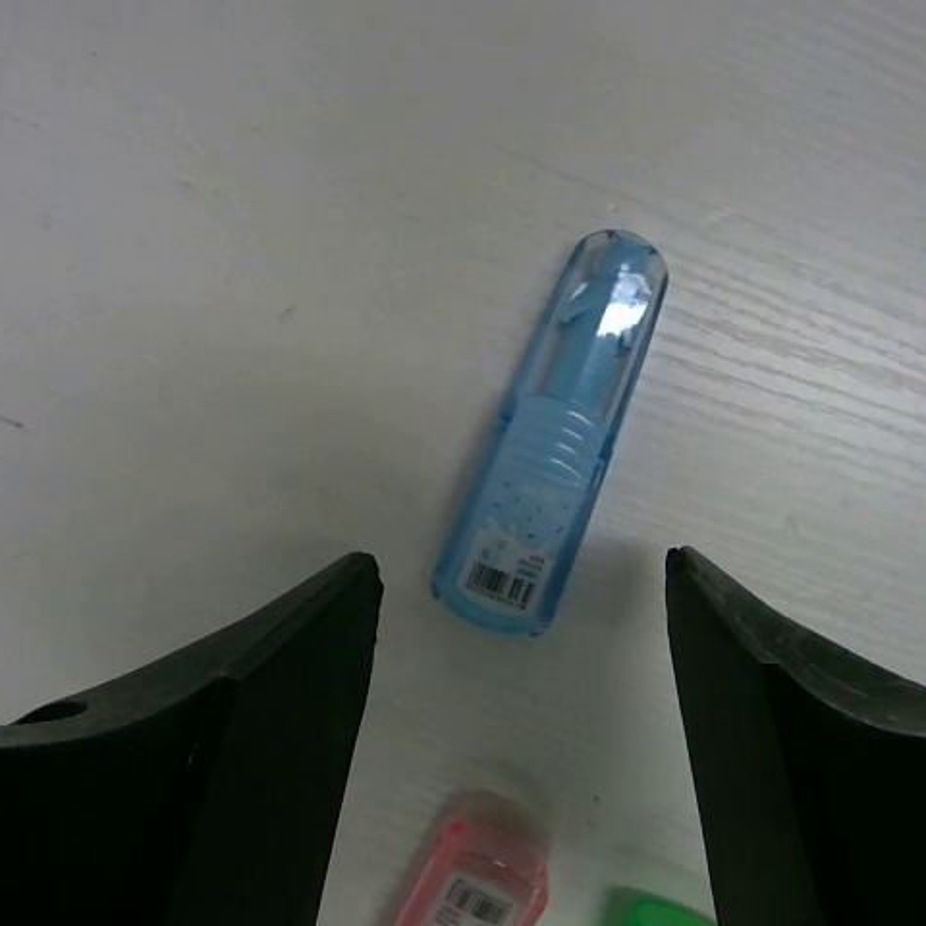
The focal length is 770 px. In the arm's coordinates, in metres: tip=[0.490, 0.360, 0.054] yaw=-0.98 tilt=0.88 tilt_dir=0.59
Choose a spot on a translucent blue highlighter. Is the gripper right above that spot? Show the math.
Translucent blue highlighter: at (554, 454)
Going straight down, the gripper lands at: (521, 565)
Error right in the picture ≈ 0.006 m
Error up in the picture ≈ 0.022 m
Picture right, in the arm's axes = (cos(yaw), sin(yaw)) = (cos(-0.98), sin(-0.98)) = (0.557, -0.830)
Picture up, in the arm's axes = (-sin(yaw), cos(yaw)) = (0.830, 0.557)
Move = error right * picture right + error up * picture up = 0.006 * (0.557, -0.830) + 0.022 * (0.830, 0.557) = (0.022, 0.007) m
Goal = tip + move = (0.490, 0.360) + (0.022, 0.007) = (0.512, 0.367) m
Length of the move = sqrt(0.022^2 + 0.007^2) = 0.023 m
Lined up (within 0.02 m)? 0.023 >= 0.02, so no
